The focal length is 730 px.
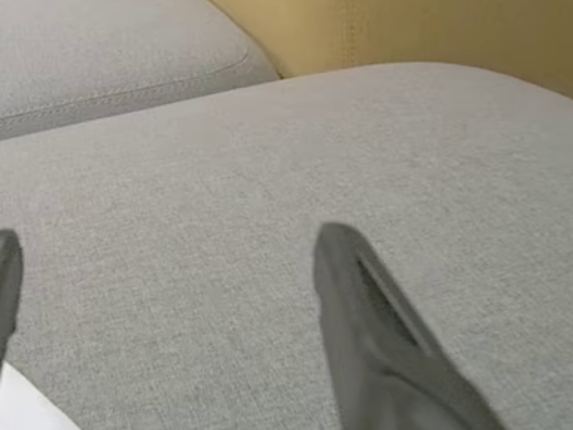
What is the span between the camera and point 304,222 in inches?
13.44

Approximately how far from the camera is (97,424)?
24.0cm

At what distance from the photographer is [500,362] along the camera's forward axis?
0.266 m

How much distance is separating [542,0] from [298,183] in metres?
0.414

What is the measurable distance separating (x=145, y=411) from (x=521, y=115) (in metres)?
0.299

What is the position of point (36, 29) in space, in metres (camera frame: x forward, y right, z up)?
(0.719, -0.256, 0.192)

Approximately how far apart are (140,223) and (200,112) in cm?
15.5

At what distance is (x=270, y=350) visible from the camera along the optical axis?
270 millimetres

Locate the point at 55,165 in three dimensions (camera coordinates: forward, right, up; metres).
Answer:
(0.407, -0.132, 0.028)

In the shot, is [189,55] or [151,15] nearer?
[189,55]

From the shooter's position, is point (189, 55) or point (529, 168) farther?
point (189, 55)

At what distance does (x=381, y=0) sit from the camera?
640 millimetres

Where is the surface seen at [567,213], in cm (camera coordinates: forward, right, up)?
(34.8, 12.1, 0.1)

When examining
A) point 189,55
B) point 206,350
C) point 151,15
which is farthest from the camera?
point 151,15

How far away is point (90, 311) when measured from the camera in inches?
11.26

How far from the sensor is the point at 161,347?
0.882ft

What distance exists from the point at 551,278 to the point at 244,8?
0.602m

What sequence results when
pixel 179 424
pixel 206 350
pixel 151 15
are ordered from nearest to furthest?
pixel 179 424 < pixel 206 350 < pixel 151 15

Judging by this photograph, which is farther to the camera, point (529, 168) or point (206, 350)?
point (529, 168)

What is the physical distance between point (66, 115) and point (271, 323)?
0.409 meters

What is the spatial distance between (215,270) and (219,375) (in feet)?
0.200

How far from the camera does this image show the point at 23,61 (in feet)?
2.160

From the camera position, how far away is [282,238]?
1.078 ft
